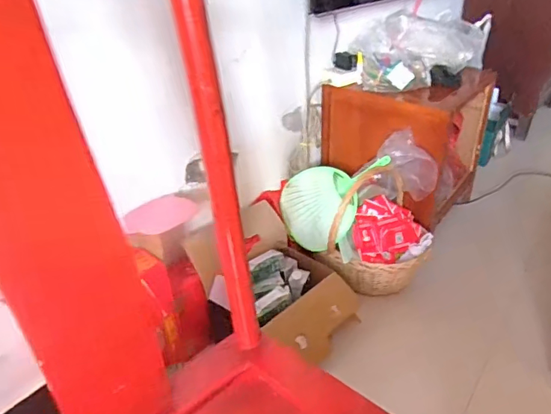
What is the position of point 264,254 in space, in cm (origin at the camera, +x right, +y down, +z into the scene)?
(-1.8, 12.3, 125.7)

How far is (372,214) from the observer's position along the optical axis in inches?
54.13

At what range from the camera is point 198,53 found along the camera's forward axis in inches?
19.89

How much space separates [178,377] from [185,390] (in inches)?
1.03

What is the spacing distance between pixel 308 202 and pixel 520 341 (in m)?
0.718

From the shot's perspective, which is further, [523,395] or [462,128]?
[462,128]

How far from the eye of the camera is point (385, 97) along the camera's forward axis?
1.398m

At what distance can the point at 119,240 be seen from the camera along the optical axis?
499mm

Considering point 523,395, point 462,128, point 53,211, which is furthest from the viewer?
point 462,128

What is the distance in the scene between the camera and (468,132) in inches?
65.84

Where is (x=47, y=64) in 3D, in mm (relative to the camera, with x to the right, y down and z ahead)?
(-178, -114, 449)

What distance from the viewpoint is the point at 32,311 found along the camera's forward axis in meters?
0.458

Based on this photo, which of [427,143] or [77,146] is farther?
[427,143]

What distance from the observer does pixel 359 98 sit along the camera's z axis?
1.444 metres

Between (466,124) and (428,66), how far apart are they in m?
0.296

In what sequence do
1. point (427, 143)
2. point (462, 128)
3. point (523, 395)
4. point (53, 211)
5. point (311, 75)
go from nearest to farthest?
point (53, 211) → point (523, 395) → point (427, 143) → point (311, 75) → point (462, 128)

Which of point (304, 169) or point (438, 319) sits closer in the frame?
point (438, 319)

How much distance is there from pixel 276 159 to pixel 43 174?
1015 millimetres

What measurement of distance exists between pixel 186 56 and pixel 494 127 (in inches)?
75.54

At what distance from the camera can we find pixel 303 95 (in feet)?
4.638

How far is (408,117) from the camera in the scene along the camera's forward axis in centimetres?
135.0

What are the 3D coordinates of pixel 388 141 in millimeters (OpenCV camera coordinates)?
(325, -185, 1322)

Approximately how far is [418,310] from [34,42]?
98.3cm
